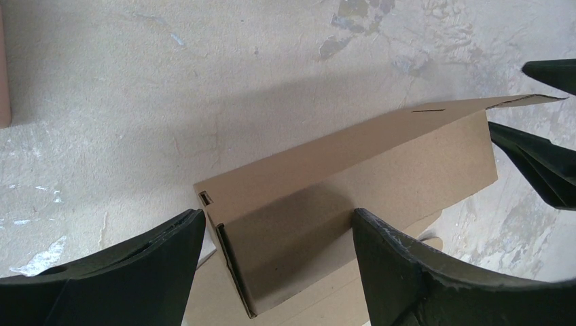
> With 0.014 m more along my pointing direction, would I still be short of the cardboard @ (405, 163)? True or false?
True
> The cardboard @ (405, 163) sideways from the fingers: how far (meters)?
0.070 m to the right
